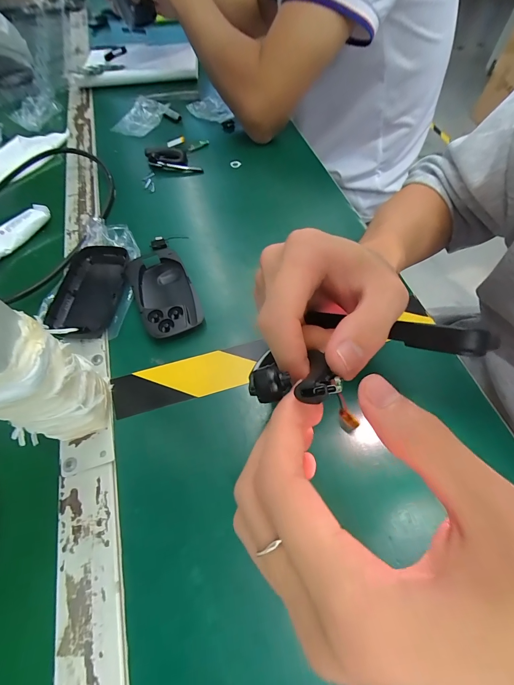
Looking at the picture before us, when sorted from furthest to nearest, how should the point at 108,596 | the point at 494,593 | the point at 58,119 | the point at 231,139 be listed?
the point at 58,119 > the point at 231,139 > the point at 108,596 > the point at 494,593

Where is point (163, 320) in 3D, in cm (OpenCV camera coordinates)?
(-8.6, -2.0, 28.3)

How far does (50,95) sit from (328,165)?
50.2 centimetres

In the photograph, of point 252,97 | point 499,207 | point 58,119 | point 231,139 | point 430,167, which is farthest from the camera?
point 58,119

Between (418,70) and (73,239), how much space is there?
57.9 cm

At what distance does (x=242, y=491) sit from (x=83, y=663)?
6.78 inches

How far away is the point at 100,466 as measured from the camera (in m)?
0.232

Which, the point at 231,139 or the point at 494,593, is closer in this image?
the point at 494,593

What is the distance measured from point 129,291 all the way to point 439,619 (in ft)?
1.027

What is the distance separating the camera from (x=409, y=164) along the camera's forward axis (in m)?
0.623

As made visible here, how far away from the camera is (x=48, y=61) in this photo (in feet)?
2.112

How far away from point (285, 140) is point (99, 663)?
56.3 centimetres

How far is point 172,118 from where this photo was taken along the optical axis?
48.5 centimetres

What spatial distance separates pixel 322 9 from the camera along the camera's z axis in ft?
1.113

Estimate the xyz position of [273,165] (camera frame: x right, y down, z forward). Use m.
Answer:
(0.024, -0.260, 0.449)

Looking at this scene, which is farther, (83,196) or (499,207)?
(83,196)

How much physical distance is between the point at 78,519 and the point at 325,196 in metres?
0.527

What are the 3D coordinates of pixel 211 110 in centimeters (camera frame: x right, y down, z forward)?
(-7.3, -36.9, 48.4)

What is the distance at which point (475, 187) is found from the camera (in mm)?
272

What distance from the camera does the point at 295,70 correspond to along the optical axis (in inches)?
15.08

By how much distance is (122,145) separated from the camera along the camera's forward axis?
452 millimetres

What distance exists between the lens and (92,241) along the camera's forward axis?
340 millimetres

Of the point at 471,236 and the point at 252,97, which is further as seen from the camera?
the point at 252,97
